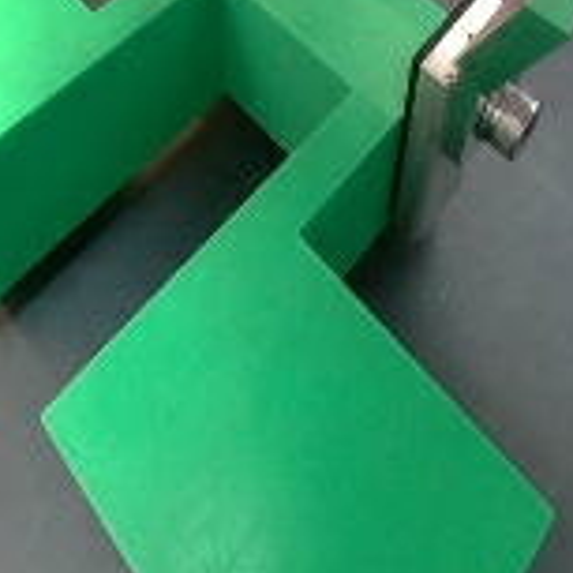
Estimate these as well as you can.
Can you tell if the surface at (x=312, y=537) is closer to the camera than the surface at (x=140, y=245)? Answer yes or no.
Yes
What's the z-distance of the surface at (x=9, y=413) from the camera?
12.8 centimetres
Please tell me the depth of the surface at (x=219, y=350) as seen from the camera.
10.0 centimetres
